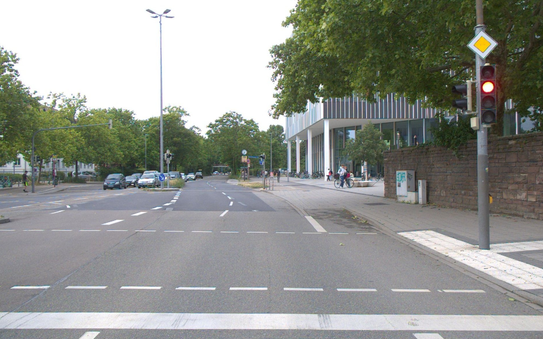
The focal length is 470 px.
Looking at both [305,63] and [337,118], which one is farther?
[337,118]

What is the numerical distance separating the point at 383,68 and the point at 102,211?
1148 cm

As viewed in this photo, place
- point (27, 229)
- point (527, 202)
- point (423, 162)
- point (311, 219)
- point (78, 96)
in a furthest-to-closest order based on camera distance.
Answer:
point (78, 96) → point (423, 162) → point (311, 219) → point (527, 202) → point (27, 229)

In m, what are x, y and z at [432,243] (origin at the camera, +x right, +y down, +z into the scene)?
(3.46, 1.51, 9.99)

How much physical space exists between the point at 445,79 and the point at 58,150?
154 feet

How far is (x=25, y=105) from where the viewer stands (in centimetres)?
4339

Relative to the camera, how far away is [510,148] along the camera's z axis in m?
13.9

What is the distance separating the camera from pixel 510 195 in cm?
1392

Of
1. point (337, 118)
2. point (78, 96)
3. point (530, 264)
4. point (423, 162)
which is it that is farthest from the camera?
point (78, 96)

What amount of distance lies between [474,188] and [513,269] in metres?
9.26

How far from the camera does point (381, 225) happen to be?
13312 mm

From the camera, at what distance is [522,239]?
9772 mm

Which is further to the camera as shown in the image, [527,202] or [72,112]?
[72,112]

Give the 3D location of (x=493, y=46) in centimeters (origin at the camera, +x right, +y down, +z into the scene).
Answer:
(429, -227, 898)

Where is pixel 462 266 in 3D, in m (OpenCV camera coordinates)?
(3.16, 1.52, 7.70)

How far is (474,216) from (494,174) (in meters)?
1.78

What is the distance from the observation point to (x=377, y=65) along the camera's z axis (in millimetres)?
13376

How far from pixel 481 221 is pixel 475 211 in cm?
238

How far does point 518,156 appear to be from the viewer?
44.5 ft

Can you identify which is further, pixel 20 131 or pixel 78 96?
pixel 78 96

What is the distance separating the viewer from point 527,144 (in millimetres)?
13204

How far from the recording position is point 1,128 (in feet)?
131

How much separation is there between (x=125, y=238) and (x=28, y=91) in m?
36.0
